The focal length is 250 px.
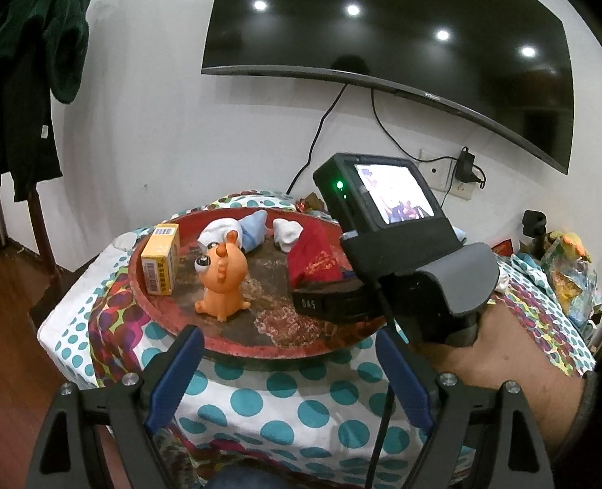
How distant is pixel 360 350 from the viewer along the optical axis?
222 millimetres

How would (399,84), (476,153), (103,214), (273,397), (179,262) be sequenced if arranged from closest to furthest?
(273,397), (179,262), (399,84), (476,153), (103,214)

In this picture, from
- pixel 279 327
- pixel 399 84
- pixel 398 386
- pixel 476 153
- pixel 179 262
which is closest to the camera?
pixel 398 386

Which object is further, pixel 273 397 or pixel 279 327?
pixel 279 327

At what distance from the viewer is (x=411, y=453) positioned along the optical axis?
12.7cm

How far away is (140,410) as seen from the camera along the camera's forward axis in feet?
0.171

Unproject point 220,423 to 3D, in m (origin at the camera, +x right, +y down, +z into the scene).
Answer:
(-0.058, 0.131, 0.144)

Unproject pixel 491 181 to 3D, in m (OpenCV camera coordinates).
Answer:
(0.495, -0.170, 0.499)

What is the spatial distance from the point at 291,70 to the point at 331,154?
0.708 ft

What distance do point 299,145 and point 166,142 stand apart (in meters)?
0.373

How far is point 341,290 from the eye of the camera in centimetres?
17.5

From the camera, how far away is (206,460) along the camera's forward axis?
0.175 m

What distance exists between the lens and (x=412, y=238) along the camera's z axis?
0.518 feet

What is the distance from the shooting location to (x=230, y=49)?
386 mm

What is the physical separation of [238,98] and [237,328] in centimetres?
53.2

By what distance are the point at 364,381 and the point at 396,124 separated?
523mm

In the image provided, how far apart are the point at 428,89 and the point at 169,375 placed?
543mm

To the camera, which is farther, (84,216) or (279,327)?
(84,216)

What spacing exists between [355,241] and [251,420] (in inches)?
5.67

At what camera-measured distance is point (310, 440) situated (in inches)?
5.42

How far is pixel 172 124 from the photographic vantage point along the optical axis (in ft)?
1.845

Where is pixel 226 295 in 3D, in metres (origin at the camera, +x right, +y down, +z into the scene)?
(-0.068, 0.047, 0.222)

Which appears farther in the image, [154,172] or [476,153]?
[154,172]
